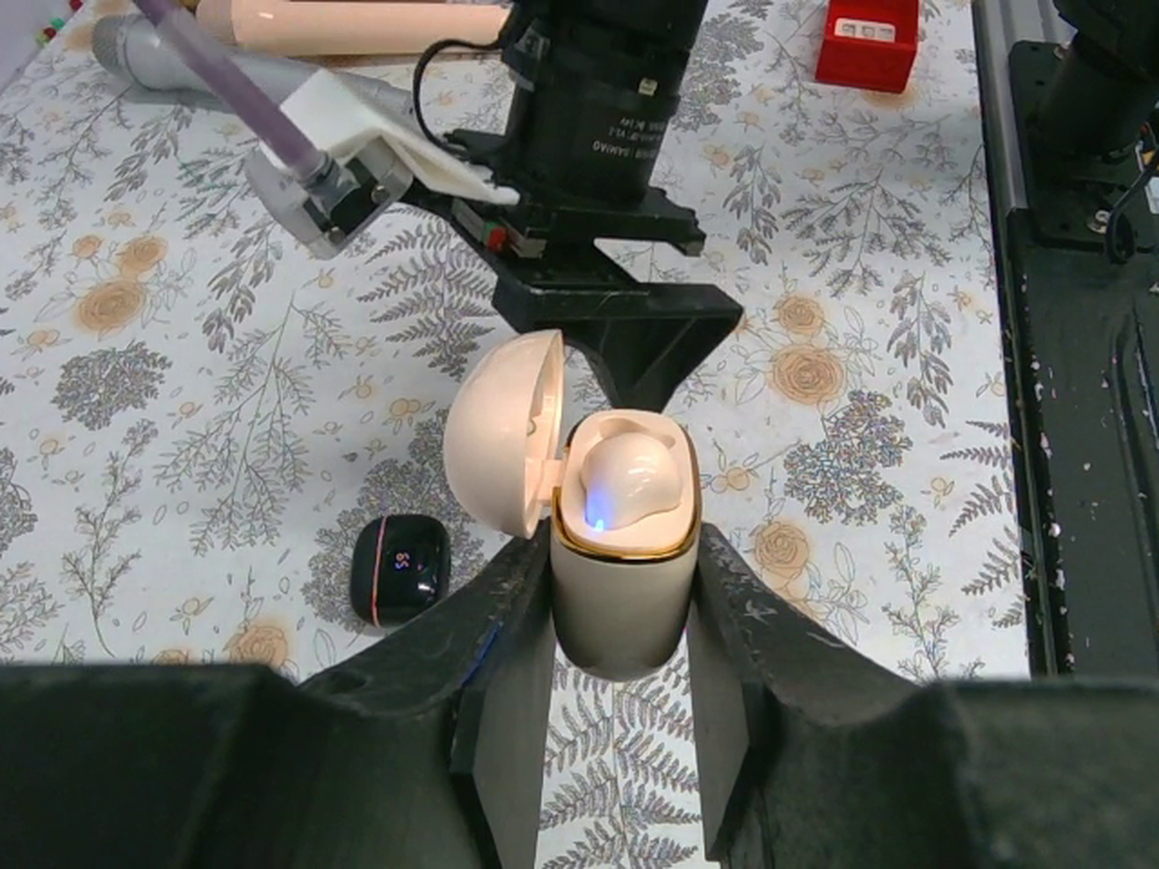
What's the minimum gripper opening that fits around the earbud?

0.014m

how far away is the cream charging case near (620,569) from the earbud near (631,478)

0.014m

